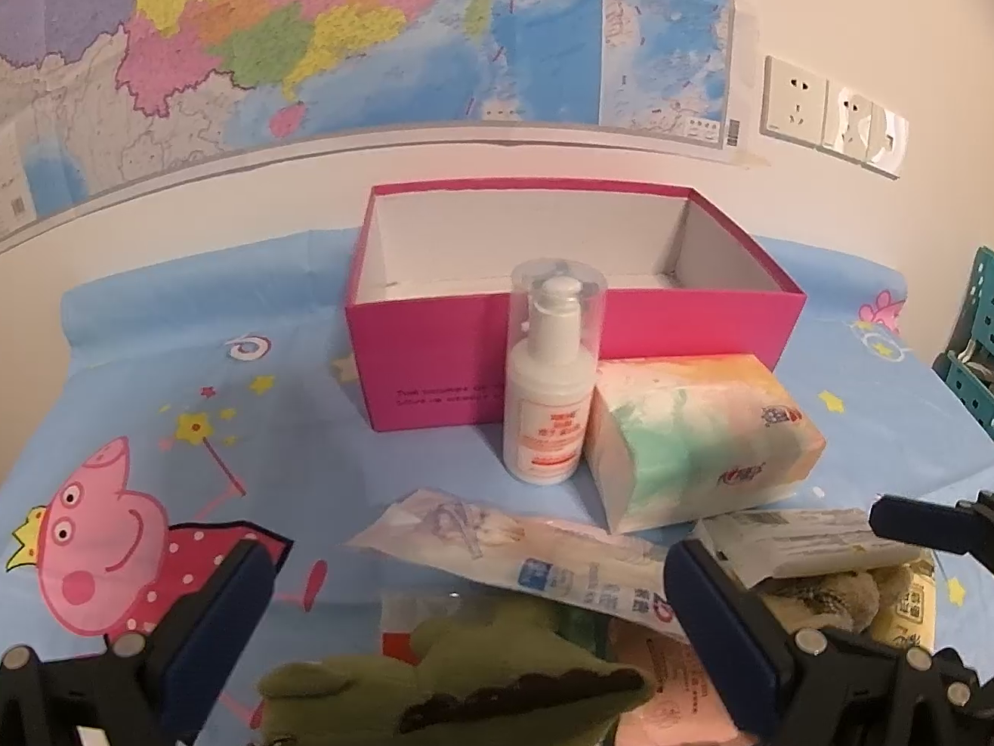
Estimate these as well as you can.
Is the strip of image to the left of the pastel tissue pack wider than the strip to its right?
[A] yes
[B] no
[A] yes
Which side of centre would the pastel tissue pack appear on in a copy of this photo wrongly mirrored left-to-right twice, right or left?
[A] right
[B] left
[A] right
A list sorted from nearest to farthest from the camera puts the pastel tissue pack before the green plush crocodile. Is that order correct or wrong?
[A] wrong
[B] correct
[A] wrong
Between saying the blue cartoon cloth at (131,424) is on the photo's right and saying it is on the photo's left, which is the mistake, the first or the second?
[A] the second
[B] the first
[B] the first
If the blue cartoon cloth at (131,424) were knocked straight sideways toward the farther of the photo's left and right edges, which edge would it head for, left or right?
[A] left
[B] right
[B] right
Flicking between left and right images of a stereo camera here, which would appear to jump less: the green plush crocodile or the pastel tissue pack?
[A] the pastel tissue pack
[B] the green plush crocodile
[A] the pastel tissue pack
